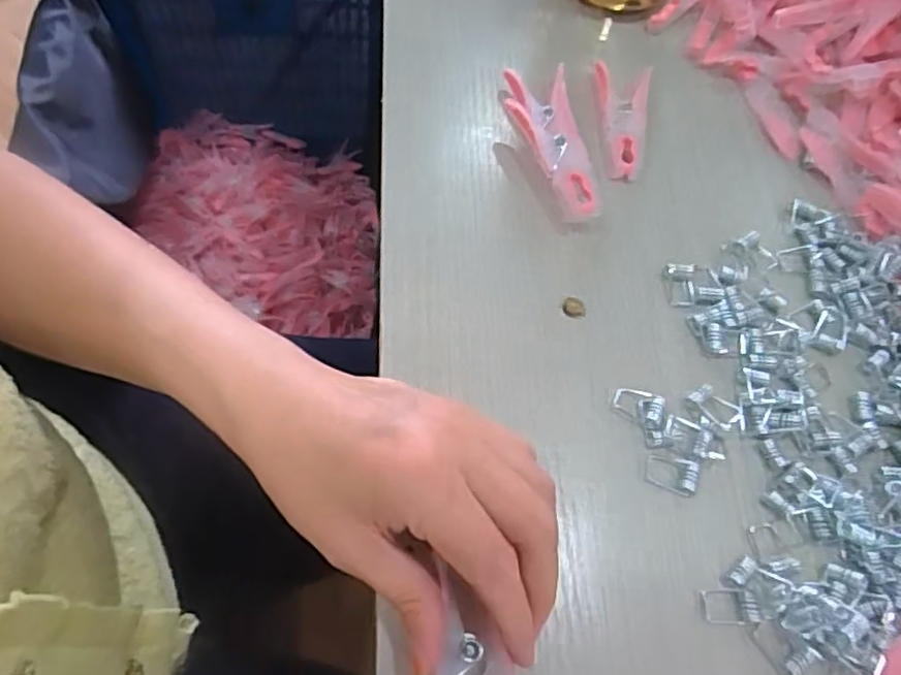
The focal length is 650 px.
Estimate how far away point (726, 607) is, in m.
0.266
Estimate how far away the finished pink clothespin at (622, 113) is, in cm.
37.2
